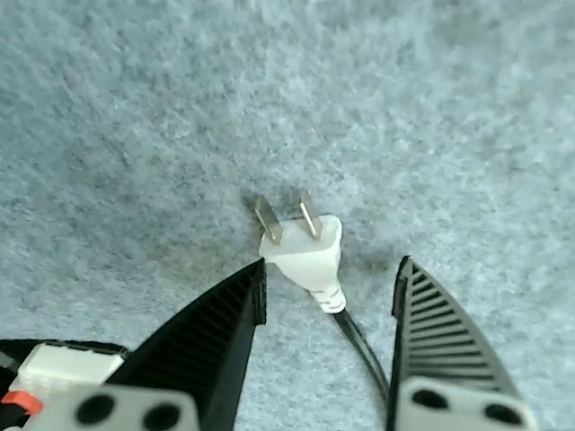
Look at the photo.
### The spot at pixel (18,275) closer than 30 cm to the lens?
A: No B: Yes
B

### How far does the camera sit from the spot at pixel (108,224)?
A: 7 cm B: 14 cm
B

### Can you tell how far the spot at pixel (48,30) is from the camera?
A: 38 cm B: 19 cm C: 74 cm D: 10 cm
D

### At what distance from the camera does the spot at pixel (143,235) appear?
A: 8 cm B: 26 cm C: 14 cm D: 48 cm
C

